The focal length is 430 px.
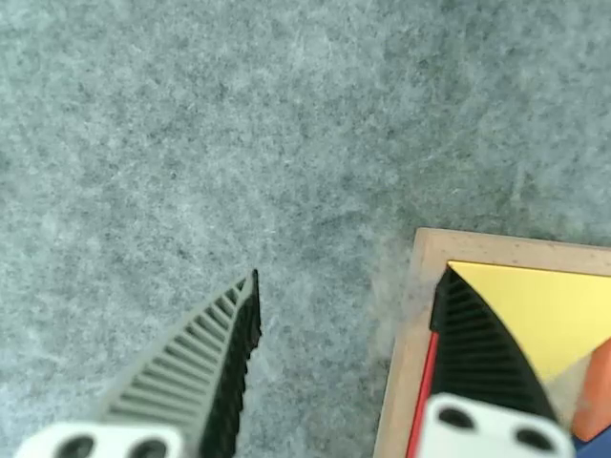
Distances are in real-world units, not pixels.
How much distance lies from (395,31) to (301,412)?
5.62 inches

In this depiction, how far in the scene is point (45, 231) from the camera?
0.143 m

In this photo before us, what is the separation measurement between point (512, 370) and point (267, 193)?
93 mm

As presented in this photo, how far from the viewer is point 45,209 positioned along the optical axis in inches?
5.58

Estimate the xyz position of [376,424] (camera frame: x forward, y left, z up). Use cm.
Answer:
(17.3, -2.9, -7.8)

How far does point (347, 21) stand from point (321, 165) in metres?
0.047

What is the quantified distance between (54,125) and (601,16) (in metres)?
0.189

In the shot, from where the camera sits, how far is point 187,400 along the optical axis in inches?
3.19

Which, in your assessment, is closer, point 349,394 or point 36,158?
point 36,158

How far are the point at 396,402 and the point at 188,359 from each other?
0.342 feet

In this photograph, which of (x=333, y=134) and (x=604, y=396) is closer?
(x=333, y=134)

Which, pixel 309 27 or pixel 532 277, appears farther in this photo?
pixel 532 277

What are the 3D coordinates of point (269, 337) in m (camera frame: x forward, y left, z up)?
(0.160, 0.013, -0.040)

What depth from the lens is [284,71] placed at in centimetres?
14.2

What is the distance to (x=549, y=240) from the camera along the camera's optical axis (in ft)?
0.533

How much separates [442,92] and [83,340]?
152 mm

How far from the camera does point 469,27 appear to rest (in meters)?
0.146

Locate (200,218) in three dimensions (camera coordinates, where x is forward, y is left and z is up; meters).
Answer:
(0.148, 0.035, 0.004)

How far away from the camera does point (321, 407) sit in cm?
16.9

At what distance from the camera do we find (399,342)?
165 mm

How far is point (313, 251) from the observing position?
0.155 metres
